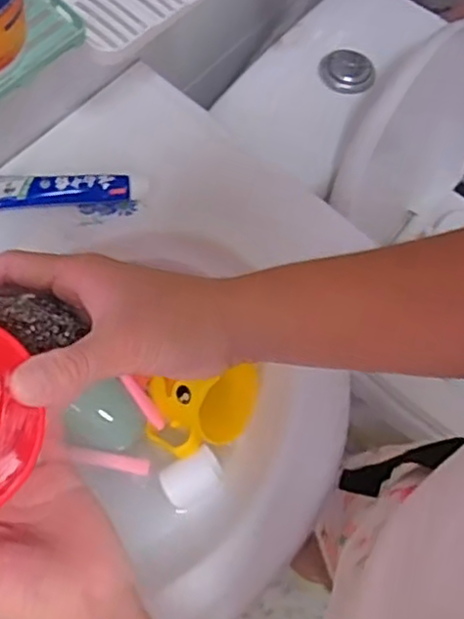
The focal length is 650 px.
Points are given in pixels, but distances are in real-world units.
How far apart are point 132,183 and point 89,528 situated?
435 mm

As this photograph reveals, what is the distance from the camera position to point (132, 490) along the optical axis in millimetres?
646

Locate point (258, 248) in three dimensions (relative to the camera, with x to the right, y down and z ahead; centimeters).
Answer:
(2.5, -6.7, 70.7)

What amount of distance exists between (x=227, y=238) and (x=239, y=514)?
0.27 metres

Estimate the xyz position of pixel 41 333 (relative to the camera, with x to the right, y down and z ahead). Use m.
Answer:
(-0.089, 0.011, 0.298)

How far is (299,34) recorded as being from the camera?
84.9cm

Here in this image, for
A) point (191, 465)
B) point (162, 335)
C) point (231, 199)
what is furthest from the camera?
point (231, 199)

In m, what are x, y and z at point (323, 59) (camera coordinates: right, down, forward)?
(0.117, -0.330, 0.854)

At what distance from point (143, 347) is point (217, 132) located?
50.2 cm

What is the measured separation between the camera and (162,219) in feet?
2.26

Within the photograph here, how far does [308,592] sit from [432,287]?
113.6cm

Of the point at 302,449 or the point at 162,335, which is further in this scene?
the point at 302,449

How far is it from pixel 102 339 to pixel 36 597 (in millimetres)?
116

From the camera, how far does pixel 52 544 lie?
12.51 inches

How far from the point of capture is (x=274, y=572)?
23.48 inches

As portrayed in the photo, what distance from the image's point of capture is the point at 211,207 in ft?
2.32

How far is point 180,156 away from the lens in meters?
0.71

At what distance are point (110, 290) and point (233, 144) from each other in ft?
1.60

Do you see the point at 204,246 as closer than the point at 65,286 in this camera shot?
No

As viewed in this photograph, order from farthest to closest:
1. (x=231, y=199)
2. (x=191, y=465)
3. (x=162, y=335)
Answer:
(x=231, y=199)
(x=191, y=465)
(x=162, y=335)

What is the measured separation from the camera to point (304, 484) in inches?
25.58

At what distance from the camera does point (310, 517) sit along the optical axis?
0.64 metres
